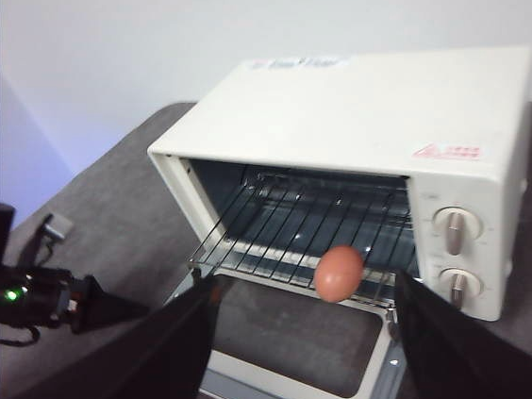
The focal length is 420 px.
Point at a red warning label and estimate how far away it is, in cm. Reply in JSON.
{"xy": [433, 150], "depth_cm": 34.0}
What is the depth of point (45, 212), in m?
0.813
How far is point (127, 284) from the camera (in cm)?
60.7
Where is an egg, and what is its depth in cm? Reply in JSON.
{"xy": [339, 273], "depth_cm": 41.4}
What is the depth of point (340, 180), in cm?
59.6
